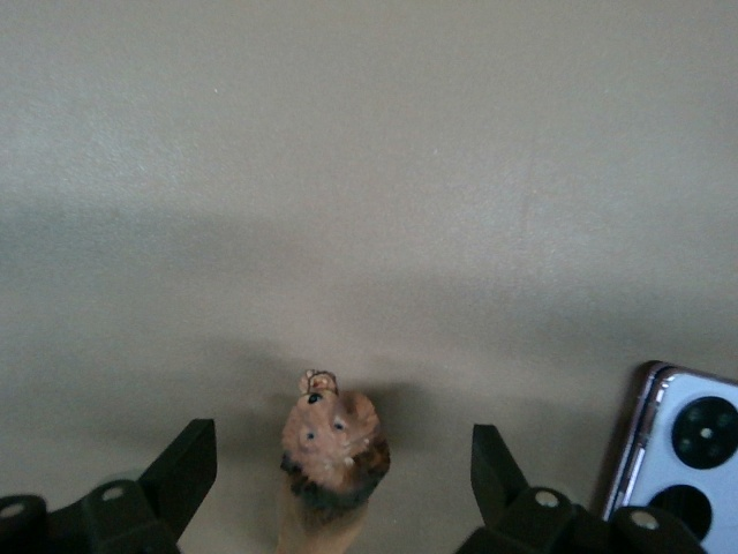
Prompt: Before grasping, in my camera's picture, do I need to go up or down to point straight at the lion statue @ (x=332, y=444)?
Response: up

